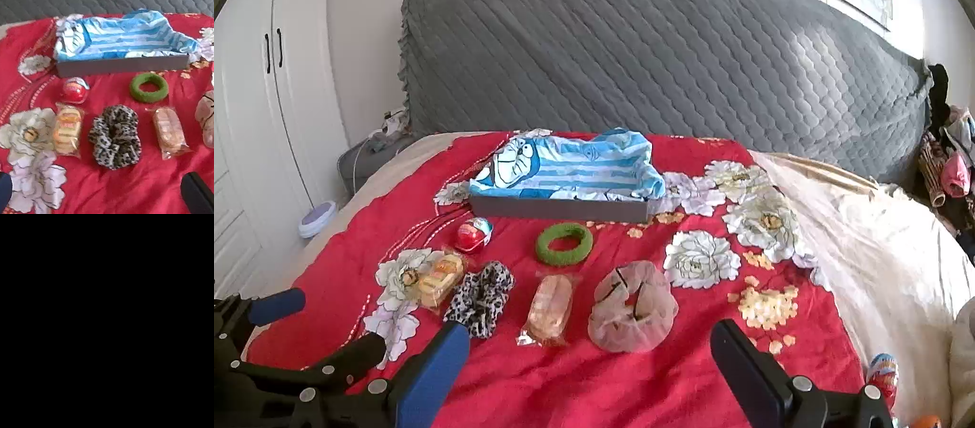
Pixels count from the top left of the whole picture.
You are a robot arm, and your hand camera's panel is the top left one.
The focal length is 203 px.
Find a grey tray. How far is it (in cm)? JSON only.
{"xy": [122, 64], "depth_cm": 42.5}
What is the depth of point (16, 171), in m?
0.281
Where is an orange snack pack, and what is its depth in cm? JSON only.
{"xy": [170, 132], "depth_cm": 28.6}
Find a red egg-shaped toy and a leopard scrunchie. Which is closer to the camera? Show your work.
Red egg-shaped toy: at (74, 89), depth ~ 36.0 cm
Leopard scrunchie: at (116, 136), depth ~ 29.9 cm
Compare the depths: 29.9 < 36.0
Answer: leopard scrunchie
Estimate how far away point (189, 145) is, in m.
0.283
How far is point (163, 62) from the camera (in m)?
0.425
